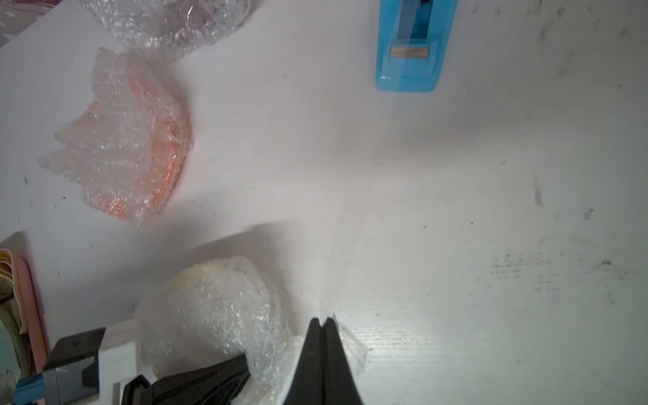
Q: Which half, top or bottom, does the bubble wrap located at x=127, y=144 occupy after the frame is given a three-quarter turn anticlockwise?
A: top
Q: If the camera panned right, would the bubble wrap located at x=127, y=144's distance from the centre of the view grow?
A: yes
